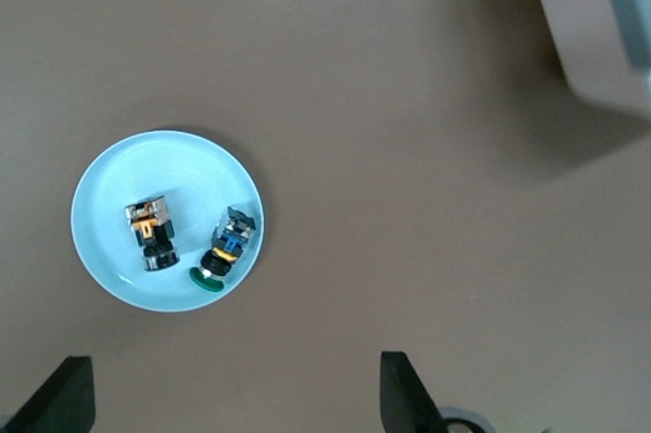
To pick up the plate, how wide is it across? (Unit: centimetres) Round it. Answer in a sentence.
The real width of the plate is roughly 19 cm.
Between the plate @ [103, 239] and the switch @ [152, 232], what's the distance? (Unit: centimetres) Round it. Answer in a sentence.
The real-world distance between the plate and the switch is approximately 7 cm.
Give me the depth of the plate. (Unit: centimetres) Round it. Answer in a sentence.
The depth of the plate is 49 cm.
